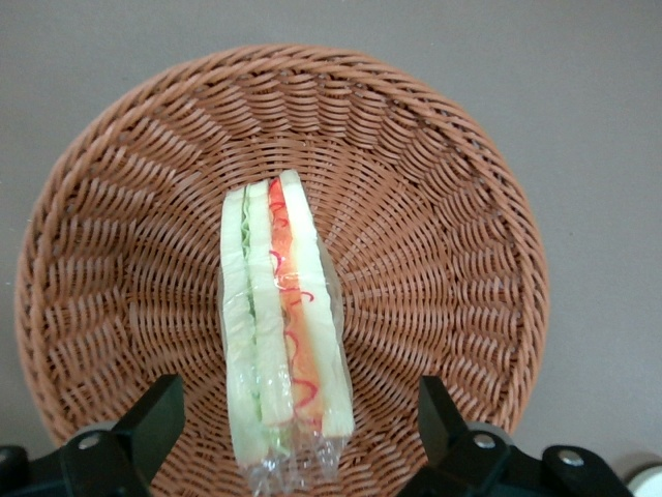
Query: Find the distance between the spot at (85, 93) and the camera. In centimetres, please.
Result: about 25.3 centimetres
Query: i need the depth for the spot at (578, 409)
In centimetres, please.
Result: about 30.3 centimetres
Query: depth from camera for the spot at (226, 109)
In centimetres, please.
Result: about 22.6 centimetres
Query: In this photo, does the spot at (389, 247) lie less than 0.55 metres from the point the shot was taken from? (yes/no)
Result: yes
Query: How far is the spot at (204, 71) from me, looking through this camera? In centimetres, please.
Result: about 20.7 centimetres
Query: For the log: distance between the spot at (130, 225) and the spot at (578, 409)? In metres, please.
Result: about 0.346 metres
